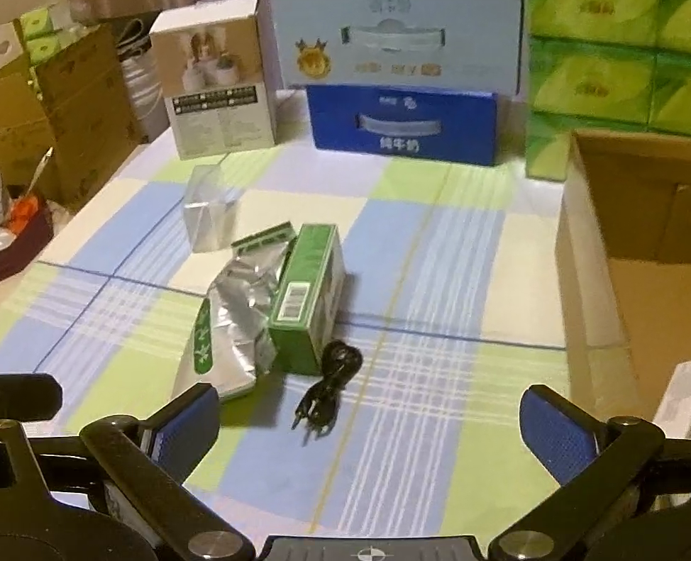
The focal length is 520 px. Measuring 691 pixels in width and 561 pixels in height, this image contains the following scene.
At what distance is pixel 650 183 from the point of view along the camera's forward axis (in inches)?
15.09

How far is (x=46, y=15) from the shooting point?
1.176m

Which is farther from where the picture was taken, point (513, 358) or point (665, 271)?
point (665, 271)

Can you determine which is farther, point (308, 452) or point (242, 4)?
point (242, 4)

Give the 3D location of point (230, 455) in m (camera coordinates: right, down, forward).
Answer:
(-0.079, 0.120, 0.344)

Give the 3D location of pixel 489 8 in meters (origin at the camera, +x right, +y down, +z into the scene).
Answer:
(0.141, -0.270, 0.464)

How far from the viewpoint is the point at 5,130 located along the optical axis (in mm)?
1083

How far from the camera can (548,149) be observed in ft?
1.731

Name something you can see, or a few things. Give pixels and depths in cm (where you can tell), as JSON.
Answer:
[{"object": "black cable", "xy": [330, 377]}, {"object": "clear plastic box", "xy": [209, 218]}, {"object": "green carton", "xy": [305, 299], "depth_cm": 37.8}, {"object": "silver pouch", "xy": [230, 328], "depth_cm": 38.2}]

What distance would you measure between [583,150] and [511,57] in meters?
0.167

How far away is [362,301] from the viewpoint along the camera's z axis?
1.464 feet

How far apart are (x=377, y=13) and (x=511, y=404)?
407 millimetres

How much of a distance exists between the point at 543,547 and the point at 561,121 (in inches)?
20.76

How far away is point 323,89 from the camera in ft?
1.948

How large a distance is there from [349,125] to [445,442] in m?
0.407

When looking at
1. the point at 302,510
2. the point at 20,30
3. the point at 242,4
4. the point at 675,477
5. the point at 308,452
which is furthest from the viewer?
the point at 20,30

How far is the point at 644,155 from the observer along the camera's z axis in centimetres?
36.9

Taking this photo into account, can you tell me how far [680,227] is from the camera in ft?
1.320
